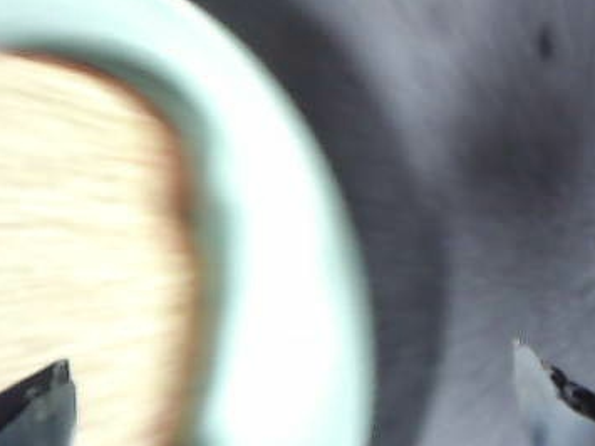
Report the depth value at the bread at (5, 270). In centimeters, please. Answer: 21.1
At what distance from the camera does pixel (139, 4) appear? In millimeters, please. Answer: 188
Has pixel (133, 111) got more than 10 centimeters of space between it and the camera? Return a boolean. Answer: True
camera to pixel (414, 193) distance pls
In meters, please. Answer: 0.183
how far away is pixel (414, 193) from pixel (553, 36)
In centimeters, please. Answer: 4.7
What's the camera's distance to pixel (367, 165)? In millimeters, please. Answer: 188
